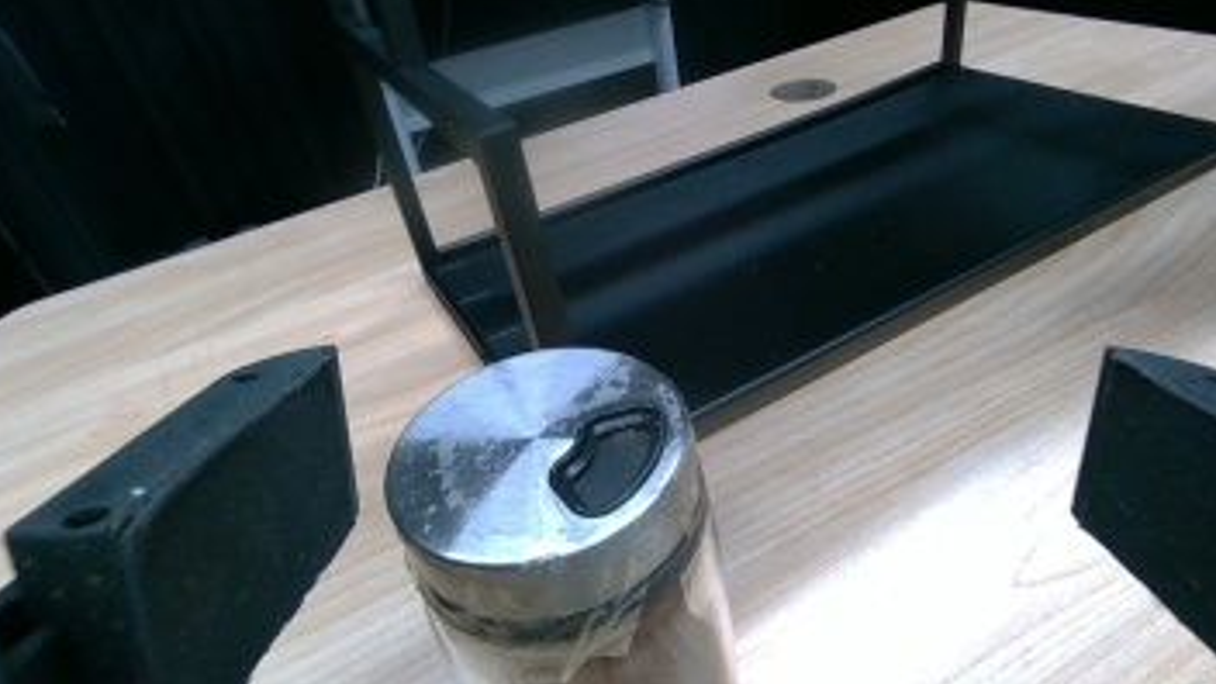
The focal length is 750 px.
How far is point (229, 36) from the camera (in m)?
1.736
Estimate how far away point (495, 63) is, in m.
1.809
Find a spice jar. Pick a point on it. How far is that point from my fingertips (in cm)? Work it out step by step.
Where the fingertips would meet: pixel (698, 382), depth ≈ 11.4 cm
Spice jar: pixel (547, 492), depth ≈ 11.1 cm
Forward = object depth - fingertip depth = 11.1 - 11.4 = -0.3 cm
Right of the fingertips ≈ -2.3 cm
Down from the fingertips ≈ 1.6 cm
Distance = √(forward² + right² + down²) = √((-0.3)² + (-2.3)² + 1.6²) = 2.8 cm
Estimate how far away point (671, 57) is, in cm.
202.4
